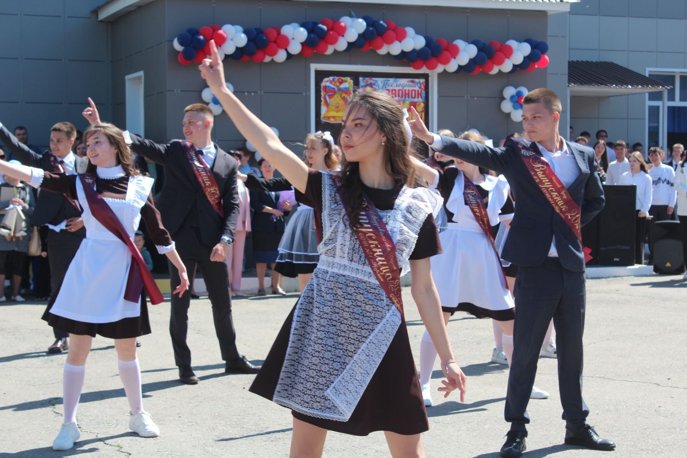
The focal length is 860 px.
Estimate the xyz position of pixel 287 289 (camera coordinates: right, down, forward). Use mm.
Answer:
(-808, 883, 12500)

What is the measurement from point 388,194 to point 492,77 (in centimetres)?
1167

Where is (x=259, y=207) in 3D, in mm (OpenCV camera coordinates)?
(-1191, -309, 12266)

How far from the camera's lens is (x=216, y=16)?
42.8 feet

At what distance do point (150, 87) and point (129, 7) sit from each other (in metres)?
1.42

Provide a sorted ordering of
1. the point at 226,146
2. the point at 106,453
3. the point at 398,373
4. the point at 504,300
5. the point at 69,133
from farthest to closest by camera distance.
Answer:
the point at 226,146
the point at 69,133
the point at 504,300
the point at 106,453
the point at 398,373

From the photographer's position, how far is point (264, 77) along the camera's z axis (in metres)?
13.4

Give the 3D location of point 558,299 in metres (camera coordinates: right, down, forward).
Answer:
(1.28, 0.42, 5.11)

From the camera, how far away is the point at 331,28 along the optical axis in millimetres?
13336

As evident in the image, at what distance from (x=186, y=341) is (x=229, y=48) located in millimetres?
5716

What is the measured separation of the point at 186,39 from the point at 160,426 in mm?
8109

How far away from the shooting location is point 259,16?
524 inches

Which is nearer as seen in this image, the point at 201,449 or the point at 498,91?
the point at 201,449

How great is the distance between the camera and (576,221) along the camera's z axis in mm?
5121

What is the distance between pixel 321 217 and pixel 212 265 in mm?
3734

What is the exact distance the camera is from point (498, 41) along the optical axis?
14531mm

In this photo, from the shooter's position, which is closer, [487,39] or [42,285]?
[42,285]

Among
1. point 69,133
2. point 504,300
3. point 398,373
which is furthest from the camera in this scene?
point 69,133

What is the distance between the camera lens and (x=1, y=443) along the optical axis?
5.25 m

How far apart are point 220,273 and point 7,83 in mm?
9209

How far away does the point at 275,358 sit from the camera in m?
3.46

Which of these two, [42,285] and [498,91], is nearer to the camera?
[42,285]

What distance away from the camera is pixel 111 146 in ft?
17.9
